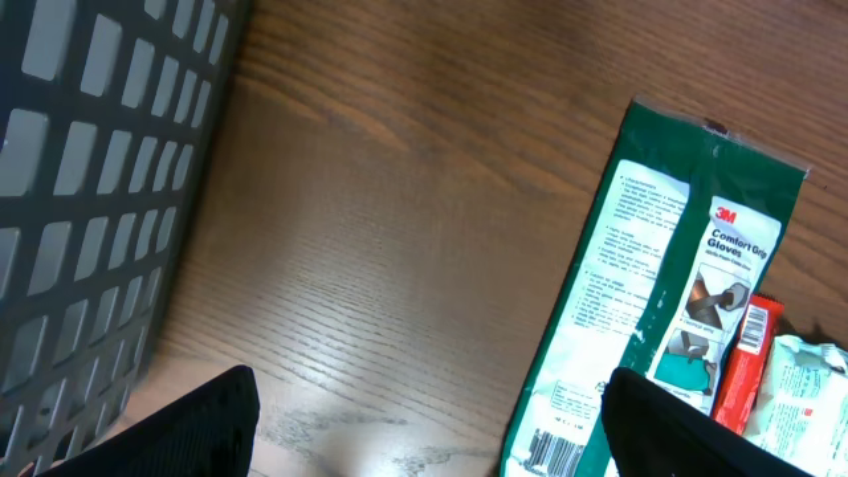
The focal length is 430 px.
- Forward distance along the tool axis, fingertips to the green pack at (684, 229)?
(A) 19.3 centimetres
(B) 40.8 centimetres
(C) 4.3 centimetres
(D) 9.1 centimetres
- (A)
- move needed by the fingertips to reach the grey basket at (115, 64), gripper frame
(A) 11.0 centimetres to the right; 6.1 centimetres down; 9.3 centimetres forward
(B) 11.0 centimetres to the left; 6.1 centimetres down; 9.3 centimetres forward
(C) 11.0 centimetres to the left; 6.1 centimetres up; 9.3 centimetres forward
(D) 11.0 centimetres to the right; 6.1 centimetres up; 9.3 centimetres forward
- (C)
- How should I move, left or right, to get my gripper in line with the green pack at (684, 229)?
(A) left
(B) right
- (B)
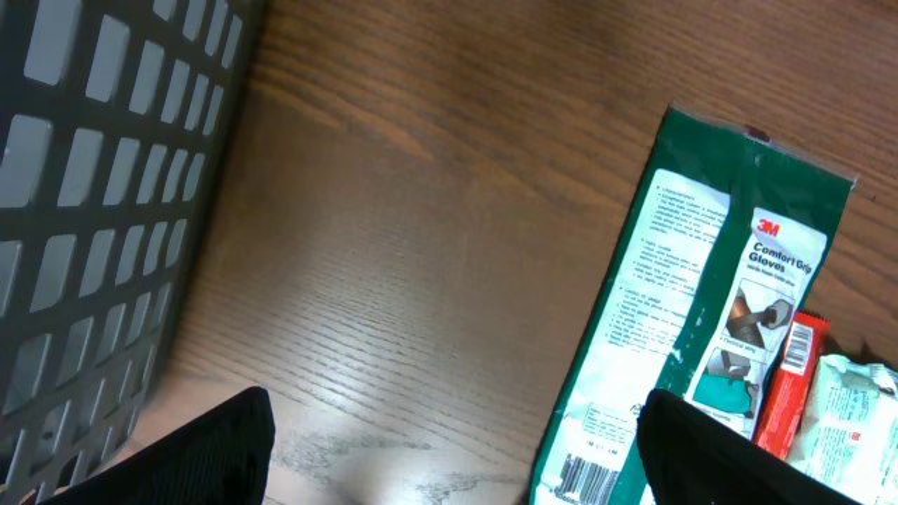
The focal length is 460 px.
- Forward distance along the tool axis, fingertips to the grey basket at (122, 69)?
(A) 9.2 centimetres
(B) 16.6 centimetres
- (A)
- How should I move, left or right, to get my gripper in line with the packet at (724, 240)?
(A) left
(B) right
- (B)
